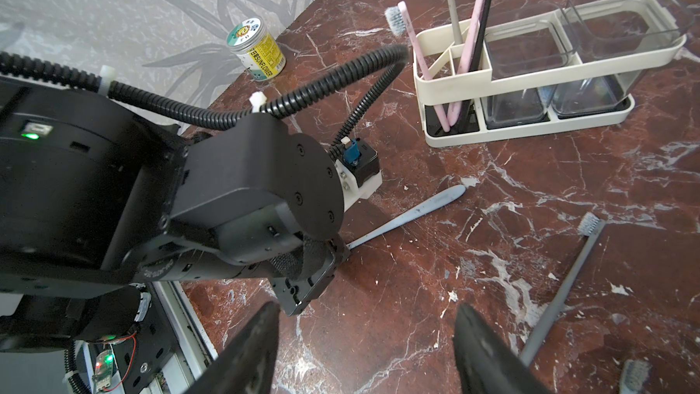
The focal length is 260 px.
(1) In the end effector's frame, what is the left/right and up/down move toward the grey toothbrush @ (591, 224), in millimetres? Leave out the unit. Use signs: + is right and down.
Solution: (224, 78)
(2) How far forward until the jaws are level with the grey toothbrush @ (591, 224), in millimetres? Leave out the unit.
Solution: 146
